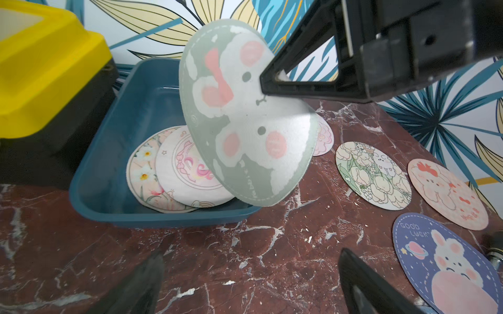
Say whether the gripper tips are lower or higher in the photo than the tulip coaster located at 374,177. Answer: lower
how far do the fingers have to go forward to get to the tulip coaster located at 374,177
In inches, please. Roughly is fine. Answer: 11 in
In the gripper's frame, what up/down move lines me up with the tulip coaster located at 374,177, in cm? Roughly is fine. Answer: down by 14 cm
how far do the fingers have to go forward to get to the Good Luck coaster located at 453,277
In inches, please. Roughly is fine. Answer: 5 in
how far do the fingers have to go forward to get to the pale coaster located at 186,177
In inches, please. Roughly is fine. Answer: 8 in
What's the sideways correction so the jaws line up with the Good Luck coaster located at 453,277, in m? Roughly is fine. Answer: right by 0.35 m
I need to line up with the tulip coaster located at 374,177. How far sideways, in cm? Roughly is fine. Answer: right by 29 cm
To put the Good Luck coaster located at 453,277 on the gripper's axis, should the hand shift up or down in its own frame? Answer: down
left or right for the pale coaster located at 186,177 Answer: left
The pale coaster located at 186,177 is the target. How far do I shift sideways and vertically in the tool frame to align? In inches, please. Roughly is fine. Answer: left by 4 in / down by 3 in
